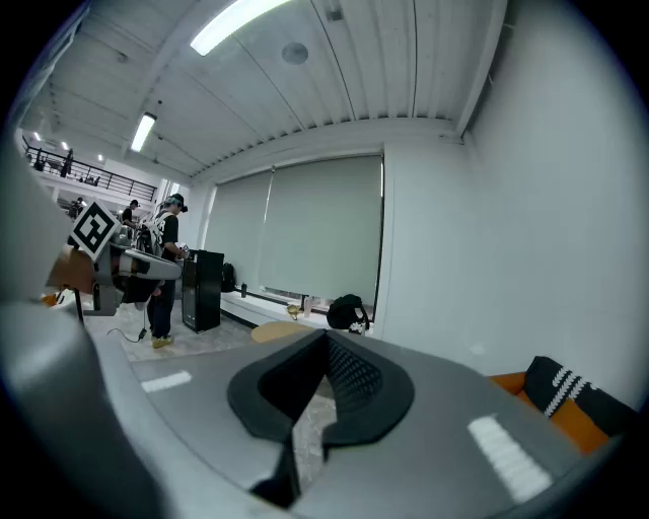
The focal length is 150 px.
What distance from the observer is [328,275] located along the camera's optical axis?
187.3 cm

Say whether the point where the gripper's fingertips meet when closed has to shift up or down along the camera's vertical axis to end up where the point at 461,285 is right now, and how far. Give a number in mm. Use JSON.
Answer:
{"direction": "down", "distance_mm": 219}

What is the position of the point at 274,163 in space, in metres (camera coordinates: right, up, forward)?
(-0.870, 1.517, 2.199)

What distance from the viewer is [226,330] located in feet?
5.774

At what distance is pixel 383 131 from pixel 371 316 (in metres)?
2.239

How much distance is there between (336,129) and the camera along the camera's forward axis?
1.678m

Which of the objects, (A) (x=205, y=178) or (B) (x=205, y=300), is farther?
(A) (x=205, y=178)

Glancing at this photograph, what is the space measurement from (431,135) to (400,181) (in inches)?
32.39

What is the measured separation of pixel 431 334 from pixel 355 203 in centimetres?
167.2

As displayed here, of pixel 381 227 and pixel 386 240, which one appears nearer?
pixel 386 240

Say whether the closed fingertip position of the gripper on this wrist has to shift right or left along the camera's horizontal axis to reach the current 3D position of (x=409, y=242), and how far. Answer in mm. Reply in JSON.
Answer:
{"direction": "right", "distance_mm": 798}

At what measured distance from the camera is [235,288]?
241.7 cm

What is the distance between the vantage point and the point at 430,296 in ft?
4.181

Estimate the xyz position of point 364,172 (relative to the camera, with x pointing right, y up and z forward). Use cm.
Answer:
(47.4, 108.7, 181.1)

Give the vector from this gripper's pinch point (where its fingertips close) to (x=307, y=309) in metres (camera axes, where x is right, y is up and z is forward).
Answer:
(-0.234, -0.582, 1.670)

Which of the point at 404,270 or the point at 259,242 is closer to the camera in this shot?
the point at 404,270

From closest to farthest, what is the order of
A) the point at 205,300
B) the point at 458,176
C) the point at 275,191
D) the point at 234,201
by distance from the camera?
the point at 458,176 → the point at 205,300 → the point at 275,191 → the point at 234,201

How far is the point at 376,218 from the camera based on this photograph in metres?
1.731

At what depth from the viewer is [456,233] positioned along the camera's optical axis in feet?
4.035

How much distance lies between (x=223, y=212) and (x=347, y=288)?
110.24 inches

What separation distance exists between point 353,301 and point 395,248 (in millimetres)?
691

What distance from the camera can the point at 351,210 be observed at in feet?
6.019

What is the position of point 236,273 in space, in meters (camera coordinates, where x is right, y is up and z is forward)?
(-1.576, -0.283, 2.422)

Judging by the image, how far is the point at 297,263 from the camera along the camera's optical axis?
6.623ft

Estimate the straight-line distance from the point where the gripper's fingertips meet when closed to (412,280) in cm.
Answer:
149.3

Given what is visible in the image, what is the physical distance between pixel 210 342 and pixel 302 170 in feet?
8.543

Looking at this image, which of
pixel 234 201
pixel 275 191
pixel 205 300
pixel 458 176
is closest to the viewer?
pixel 458 176
